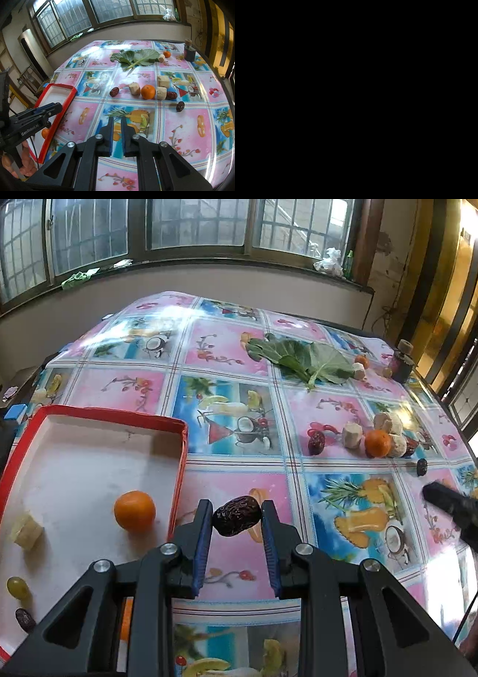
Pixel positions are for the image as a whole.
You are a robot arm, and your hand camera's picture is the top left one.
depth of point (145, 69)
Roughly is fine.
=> Approx. 28 centimeters.
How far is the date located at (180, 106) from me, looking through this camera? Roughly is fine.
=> Approx. 16 centimeters.
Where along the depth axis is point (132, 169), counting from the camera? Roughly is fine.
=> Approx. 12 centimeters.
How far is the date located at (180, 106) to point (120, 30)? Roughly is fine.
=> Approx. 118 centimeters.
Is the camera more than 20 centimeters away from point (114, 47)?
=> Yep.
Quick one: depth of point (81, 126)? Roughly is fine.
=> Approx. 21 centimeters.
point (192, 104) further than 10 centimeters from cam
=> Yep.
